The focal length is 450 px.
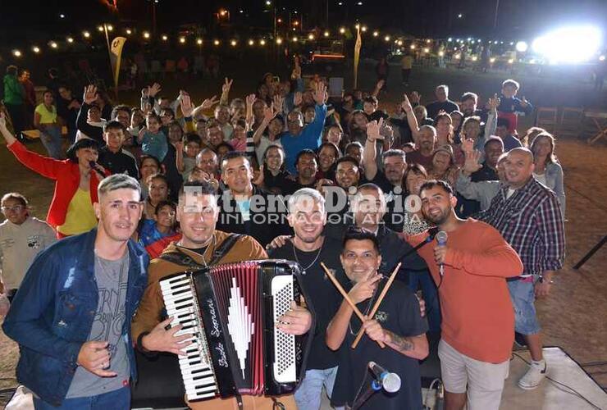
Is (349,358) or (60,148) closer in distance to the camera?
(349,358)

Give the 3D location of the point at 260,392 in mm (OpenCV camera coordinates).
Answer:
(-282, 1225, 2965)

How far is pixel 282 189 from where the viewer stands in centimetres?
596

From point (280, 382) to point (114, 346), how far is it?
1.13 m

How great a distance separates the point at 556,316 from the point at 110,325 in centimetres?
561

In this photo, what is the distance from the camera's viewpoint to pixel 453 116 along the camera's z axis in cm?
934

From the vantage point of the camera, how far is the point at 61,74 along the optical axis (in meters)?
26.7

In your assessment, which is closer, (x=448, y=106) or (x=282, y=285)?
(x=282, y=285)

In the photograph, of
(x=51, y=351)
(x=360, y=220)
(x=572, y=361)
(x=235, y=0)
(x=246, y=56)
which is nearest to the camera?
(x=51, y=351)

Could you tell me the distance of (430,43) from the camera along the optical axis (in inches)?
2276

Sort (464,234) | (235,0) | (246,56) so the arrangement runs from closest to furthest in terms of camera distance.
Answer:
(464,234) → (246,56) → (235,0)

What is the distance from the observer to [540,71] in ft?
124

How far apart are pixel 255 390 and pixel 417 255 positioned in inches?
70.9

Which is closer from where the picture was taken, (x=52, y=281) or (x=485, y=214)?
(x=52, y=281)

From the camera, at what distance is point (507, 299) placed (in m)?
3.44

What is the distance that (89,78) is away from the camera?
2269cm

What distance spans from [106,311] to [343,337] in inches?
61.6

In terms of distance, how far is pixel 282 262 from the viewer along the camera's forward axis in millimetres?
2908

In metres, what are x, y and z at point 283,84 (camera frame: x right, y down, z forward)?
(-0.57, -3.41, 12.88)

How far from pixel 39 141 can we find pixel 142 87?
475 inches

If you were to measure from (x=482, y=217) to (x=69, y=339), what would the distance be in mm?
3846

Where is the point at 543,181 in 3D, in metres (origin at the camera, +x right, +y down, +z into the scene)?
(3.17, -0.31, 5.98)

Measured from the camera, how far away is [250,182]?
16.8 ft
